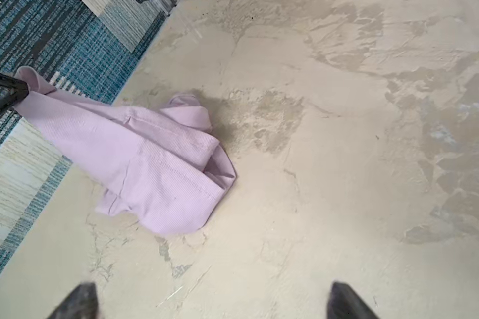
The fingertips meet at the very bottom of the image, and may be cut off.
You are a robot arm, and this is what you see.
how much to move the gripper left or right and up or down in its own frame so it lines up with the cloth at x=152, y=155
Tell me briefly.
It's 65 millimeters to the left and 126 millimeters down.
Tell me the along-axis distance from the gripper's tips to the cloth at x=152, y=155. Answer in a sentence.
The gripper's remaining advance to be level with the cloth is 266 millimeters.
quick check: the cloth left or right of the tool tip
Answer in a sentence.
Compared with the jaws, the cloth is off to the left.
